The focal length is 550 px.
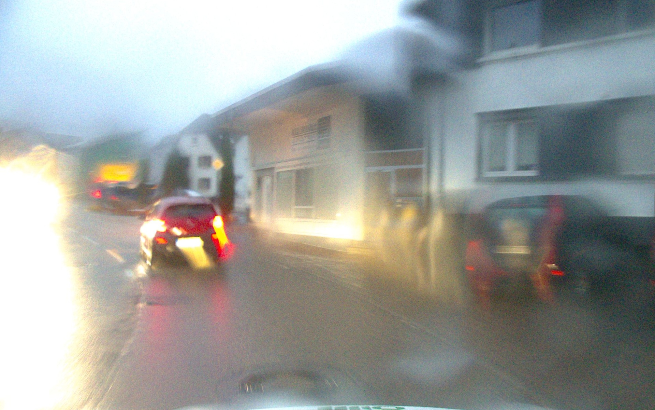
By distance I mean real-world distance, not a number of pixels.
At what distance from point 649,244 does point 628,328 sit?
0.97 m

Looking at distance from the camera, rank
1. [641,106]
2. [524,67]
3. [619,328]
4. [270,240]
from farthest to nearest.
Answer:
1. [270,240]
2. [524,67]
3. [641,106]
4. [619,328]

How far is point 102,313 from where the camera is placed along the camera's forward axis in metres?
7.58

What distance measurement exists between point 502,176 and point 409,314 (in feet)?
19.5

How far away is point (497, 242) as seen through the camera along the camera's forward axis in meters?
7.96

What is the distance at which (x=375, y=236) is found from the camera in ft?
50.8

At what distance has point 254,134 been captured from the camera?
23222mm

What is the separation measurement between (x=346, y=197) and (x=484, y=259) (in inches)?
340

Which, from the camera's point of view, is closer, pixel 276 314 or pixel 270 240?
pixel 276 314

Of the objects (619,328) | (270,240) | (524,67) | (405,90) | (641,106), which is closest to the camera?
(619,328)

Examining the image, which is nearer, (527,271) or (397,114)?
(527,271)

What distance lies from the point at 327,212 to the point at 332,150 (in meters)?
1.90

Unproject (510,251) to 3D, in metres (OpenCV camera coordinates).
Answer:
(2.55, 0.68, 7.90)

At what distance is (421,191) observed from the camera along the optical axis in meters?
13.9

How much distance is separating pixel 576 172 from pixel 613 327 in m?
5.32

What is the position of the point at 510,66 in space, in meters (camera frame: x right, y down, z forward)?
(3.99, -2.88, 12.35)

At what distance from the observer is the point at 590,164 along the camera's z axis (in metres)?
11.1

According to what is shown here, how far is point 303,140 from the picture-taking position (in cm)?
1960

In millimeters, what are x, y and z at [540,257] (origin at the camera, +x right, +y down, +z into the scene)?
(2924, 741, 7740)

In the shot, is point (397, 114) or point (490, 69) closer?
point (490, 69)

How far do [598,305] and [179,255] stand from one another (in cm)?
799

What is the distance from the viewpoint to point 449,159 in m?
13.2

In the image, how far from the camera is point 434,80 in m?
13.5
